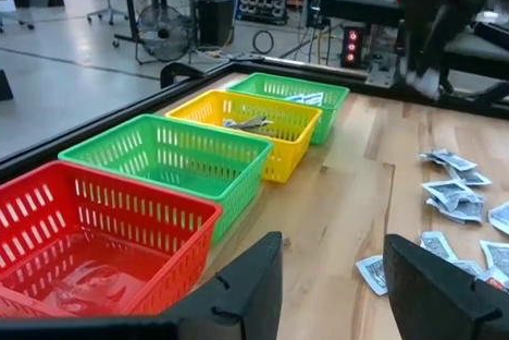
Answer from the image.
TCP lateral offset to the yellow basket at 218,106 ... left: 13.0 centimetres
end effector tip to the red basket at 82,242 distance ... 26.3 centimetres
depth of the yellow basket at 218,106 ... 48.1 centimetres
